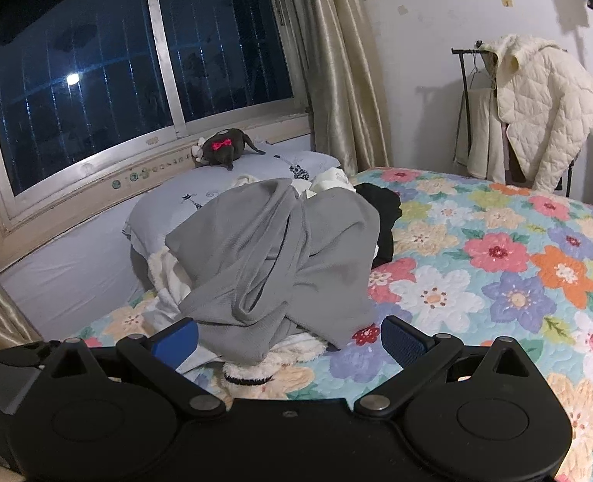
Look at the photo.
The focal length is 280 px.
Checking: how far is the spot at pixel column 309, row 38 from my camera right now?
I'd say 105.9cm.
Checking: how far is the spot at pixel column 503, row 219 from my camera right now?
I'd say 58.6cm.
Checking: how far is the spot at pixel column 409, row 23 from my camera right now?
I'd say 113.6cm.
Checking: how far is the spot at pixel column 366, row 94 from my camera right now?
I'd say 124.9cm.
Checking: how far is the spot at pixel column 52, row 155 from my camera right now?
I'd say 74.7cm.
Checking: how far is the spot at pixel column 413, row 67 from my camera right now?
I'd say 126.1cm.
